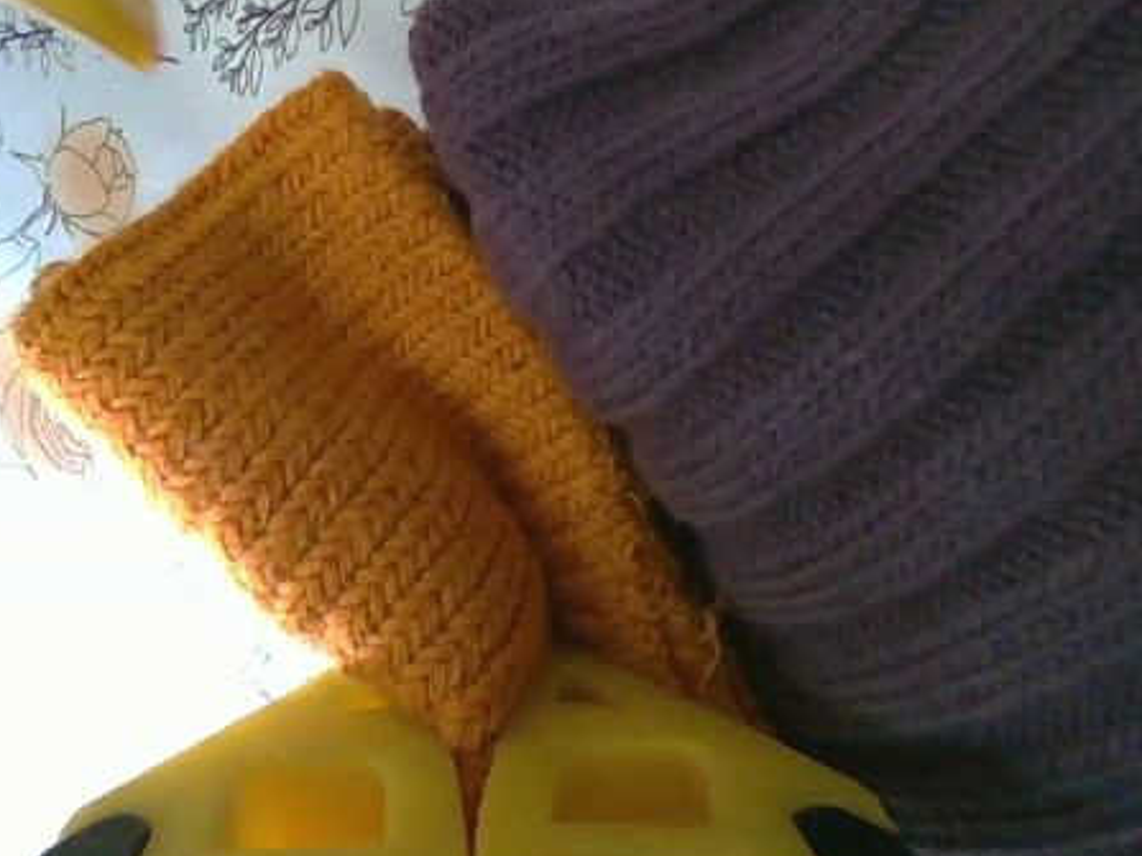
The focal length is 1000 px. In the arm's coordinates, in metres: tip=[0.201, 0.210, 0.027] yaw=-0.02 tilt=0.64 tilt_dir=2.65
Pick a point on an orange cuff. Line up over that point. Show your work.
Orange cuff: at (295, 448)
Spot straight below the gripper: (564, 617)
Offset right in the image ≈ -0.005 m
Offset up in the image ≈ 0.028 m
Image right, in the arm's axes = (cos(yaw), sin(yaw)) = (cos(-0.02), sin(-0.02)) = (1.000, -0.020)
Image up, in the arm's axes = (-sin(yaw), cos(yaw)) = (0.020, 1.000)
Move = offset right × image right + offset up × image up = -0.005 × (1.000, -0.020) + 0.028 × (0.020, 1.000) = (-0.004, 0.028) m
New position = tip + move = (0.201, 0.210) + (-0.004, 0.028) = (0.197, 0.238) m
Length of the move = √((-0.004)² + 0.028²) = 0.028 m
Lined up already (within 0.02 m)? 0.028 ≥ 0.02, so no
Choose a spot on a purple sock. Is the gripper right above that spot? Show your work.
Purple sock: at (910, 215)
Spot straight below the gripper: (564, 617)
Offset right in the image ≈ 0.035 m
Offset up in the image ≈ 0.046 m
Image right, in the arm's axes = (cos(yaw), sin(yaw)) = (cos(-0.02), sin(-0.02)) = (1.000, -0.020)
Image up, in the arm's axes = (-sin(yaw), cos(yaw)) = (0.020, 1.000)
Move = offset right × image right + offset up × image up = 0.035 × (1.000, -0.020) + 0.046 × (0.020, 1.000) = (0.036, 0.045) m
New position = tip + move = (0.201, 0.210) + (0.036, 0.045) = (0.237, 0.255) m
Length of the move = √(0.036² + 0.045²) = 0.058 m
Lined up (within 0.02 m)? 0.058 ≥ 0.02, so no
